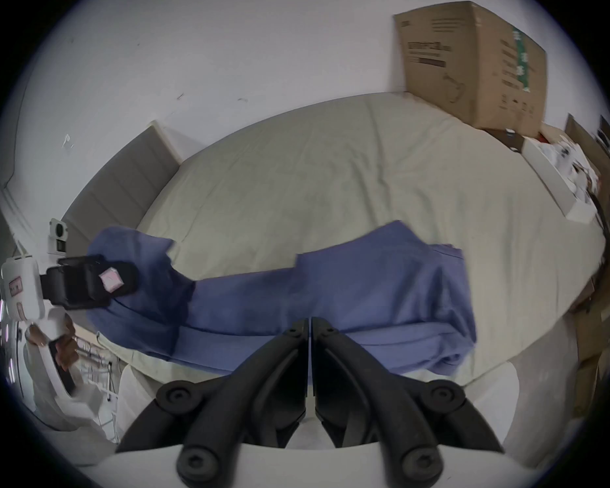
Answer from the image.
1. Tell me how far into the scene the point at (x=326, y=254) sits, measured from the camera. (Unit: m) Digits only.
0.262
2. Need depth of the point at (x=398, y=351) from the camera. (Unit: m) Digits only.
0.152
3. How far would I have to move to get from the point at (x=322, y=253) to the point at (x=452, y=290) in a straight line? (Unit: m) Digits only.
0.179
